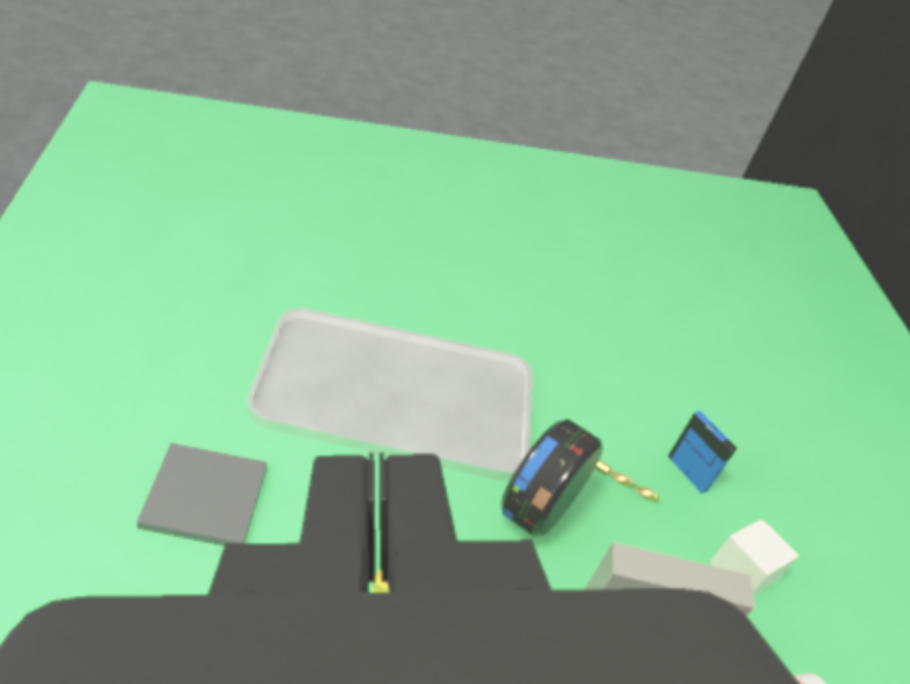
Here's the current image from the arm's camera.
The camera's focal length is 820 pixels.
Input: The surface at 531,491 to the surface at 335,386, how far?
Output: 20.1 centimeters
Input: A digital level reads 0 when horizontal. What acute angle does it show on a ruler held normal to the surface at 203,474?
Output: 90 deg
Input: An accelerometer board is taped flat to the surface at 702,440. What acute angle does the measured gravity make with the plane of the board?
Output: 1 deg
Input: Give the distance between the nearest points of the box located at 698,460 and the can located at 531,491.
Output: 9.7 centimeters
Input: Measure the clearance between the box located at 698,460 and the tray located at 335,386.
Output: 11.9 centimeters
